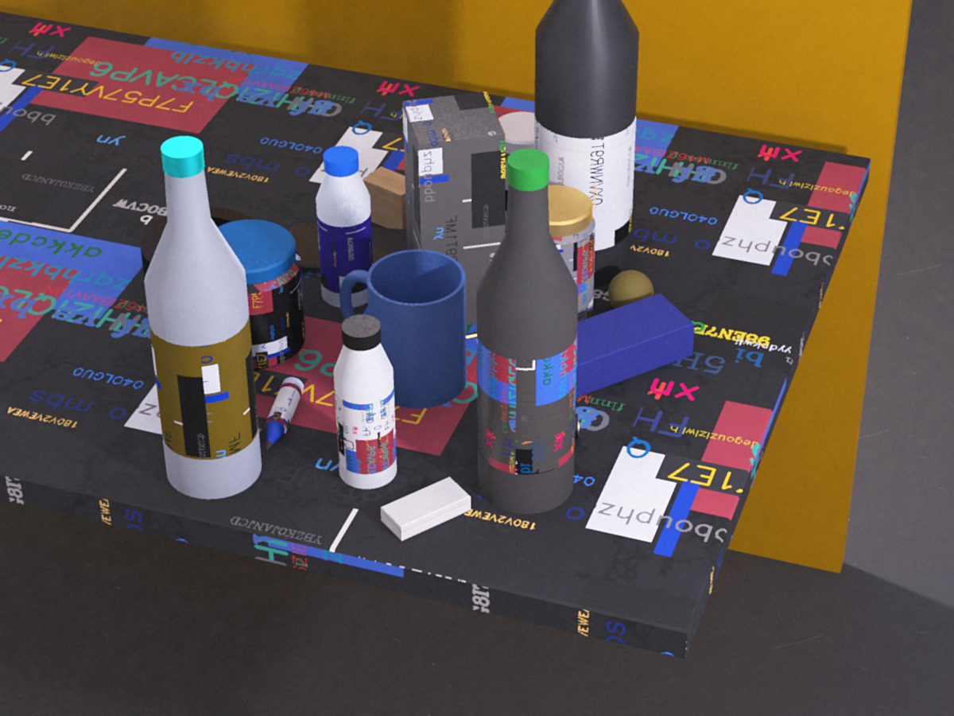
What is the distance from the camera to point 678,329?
1.882m

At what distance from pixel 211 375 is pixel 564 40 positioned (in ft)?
1.384

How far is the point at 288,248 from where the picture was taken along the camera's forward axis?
6.099 feet

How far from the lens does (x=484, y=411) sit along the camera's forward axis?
67.18 inches

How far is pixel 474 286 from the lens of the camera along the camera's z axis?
75.70 inches

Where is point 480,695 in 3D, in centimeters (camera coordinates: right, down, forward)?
(0.4, 36.6, 242.0)

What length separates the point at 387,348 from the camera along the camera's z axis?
5.985 ft

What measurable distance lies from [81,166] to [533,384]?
68.2 centimetres

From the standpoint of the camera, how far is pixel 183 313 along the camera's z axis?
1654 mm

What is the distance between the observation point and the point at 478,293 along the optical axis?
1.658 meters

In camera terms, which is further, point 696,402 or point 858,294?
point 858,294

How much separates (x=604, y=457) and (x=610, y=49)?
0.340 metres

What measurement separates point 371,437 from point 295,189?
45.3cm

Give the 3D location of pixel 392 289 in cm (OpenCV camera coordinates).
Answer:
(-7.1, -5.7, 186.6)

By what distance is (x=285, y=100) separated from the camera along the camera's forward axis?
2.258 meters

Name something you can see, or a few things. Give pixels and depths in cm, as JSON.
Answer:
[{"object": "ball", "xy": [629, 288], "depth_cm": 192.9}, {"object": "bottle", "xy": [526, 354], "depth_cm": 165.1}]

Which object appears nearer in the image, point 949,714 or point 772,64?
point 772,64

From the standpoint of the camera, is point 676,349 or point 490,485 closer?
point 490,485
